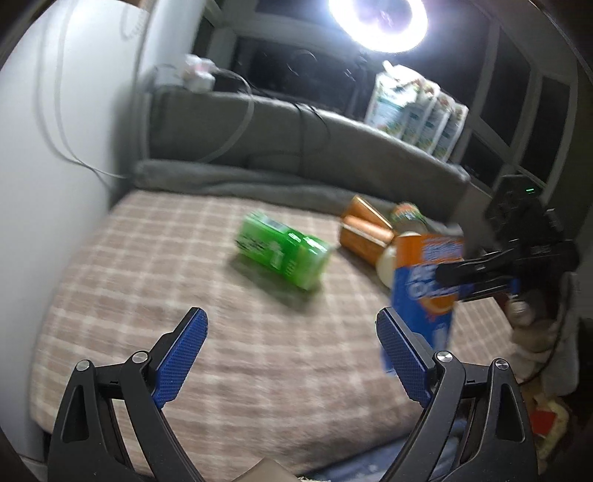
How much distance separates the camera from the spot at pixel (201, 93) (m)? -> Its depth is about 0.336m.
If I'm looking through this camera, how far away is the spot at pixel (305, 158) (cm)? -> The camera is 44.1cm from the spot at pixel (305, 158).
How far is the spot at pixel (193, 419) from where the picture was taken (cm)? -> 13.4cm or so.
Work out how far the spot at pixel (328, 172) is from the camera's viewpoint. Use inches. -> The spot at pixel (328, 172) sits about 18.3in away.
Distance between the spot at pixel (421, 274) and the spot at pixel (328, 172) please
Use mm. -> 361mm
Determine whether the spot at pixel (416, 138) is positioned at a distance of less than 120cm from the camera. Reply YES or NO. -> YES.
